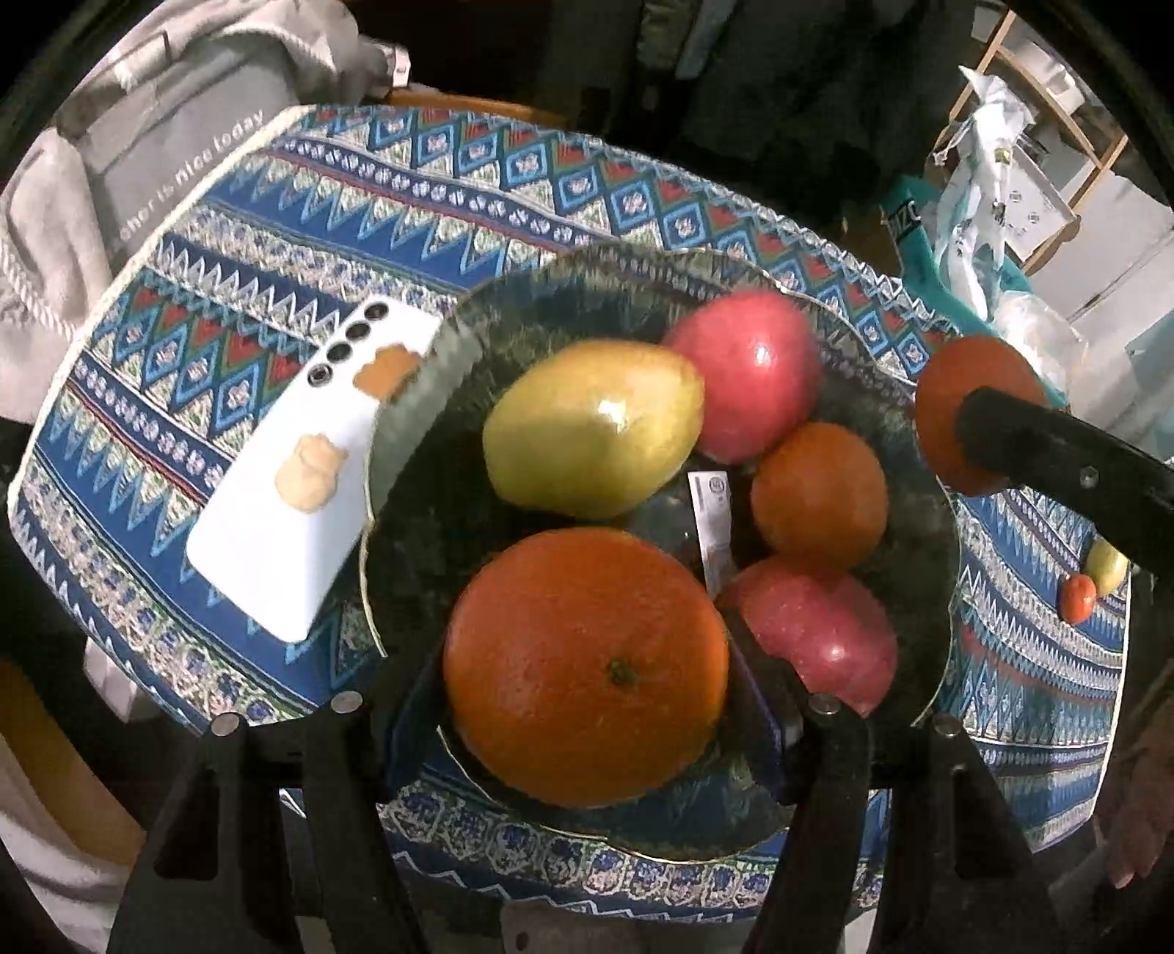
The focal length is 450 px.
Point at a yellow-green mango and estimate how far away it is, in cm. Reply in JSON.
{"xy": [593, 425], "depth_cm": 13.6}
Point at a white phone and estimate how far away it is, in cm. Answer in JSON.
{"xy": [293, 505], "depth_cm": 15.6}
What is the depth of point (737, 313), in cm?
15.1
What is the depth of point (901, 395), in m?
0.174
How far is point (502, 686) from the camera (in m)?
0.075
